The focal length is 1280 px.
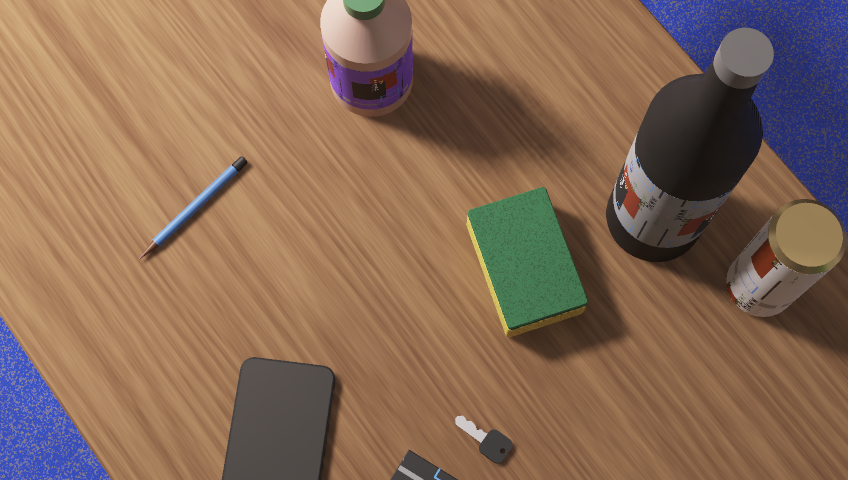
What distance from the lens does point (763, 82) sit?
1.798 m

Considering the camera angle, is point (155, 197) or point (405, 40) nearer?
point (405, 40)

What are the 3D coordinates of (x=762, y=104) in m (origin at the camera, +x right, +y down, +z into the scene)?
(0.472, -0.189, 1.788)

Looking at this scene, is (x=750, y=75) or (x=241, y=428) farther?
(x=241, y=428)

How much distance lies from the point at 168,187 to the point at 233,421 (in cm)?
19.6

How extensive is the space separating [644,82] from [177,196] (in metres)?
0.386

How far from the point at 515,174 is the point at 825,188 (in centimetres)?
87.6

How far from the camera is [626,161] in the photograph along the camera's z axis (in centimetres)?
91.0

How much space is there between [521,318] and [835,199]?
0.942 meters

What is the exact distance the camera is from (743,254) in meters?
0.939

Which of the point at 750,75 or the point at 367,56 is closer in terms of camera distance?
the point at 750,75

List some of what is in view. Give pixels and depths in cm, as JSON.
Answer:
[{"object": "can", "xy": [786, 257], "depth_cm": 85.9}, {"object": "sponge", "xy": [526, 262], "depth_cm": 96.2}]

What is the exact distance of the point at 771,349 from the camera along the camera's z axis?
38.46 inches

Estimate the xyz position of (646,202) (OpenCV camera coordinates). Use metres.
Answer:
(0.154, -0.026, 0.890)

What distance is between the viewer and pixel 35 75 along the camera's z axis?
3.417 ft

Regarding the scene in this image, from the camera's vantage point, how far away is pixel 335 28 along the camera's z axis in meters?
0.927

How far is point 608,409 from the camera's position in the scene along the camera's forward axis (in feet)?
3.162

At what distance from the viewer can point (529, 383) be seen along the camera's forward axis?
96.9 cm
